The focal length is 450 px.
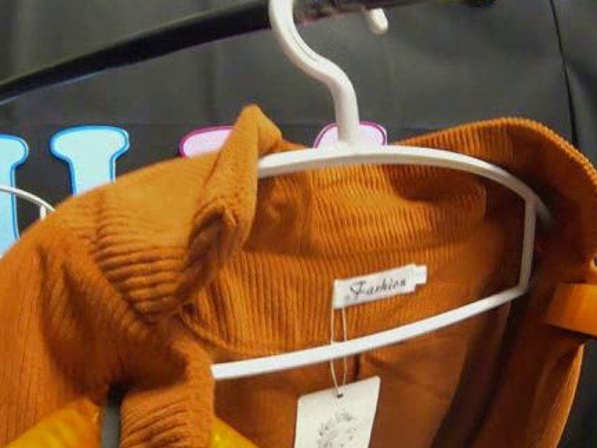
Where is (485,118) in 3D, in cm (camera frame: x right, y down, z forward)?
(40.7, -22.3, 84.1)

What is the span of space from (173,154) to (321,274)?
1.813 ft

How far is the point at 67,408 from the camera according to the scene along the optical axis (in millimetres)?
111

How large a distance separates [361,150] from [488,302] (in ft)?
0.441

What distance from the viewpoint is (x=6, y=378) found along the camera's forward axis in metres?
0.116

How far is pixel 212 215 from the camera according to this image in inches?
4.74

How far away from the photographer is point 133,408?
0.362 ft

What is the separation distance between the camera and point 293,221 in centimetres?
19.6

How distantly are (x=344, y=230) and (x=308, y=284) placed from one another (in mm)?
32

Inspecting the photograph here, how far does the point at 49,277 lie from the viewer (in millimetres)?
123

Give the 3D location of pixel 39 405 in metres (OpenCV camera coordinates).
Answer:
(-0.077, 0.071, 0.115)

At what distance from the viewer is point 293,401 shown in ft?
0.676

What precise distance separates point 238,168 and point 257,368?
0.335 feet

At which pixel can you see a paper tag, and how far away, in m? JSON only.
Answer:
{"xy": [335, 432], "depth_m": 0.218}

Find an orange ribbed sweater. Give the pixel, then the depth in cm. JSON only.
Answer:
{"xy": [58, 299], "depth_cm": 12.1}

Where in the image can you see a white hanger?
[419,159]

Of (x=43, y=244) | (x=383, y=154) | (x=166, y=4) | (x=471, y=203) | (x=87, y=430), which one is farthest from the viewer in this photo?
(x=166, y=4)

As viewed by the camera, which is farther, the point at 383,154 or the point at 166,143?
the point at 166,143

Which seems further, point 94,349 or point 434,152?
point 434,152

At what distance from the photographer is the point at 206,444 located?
103 mm
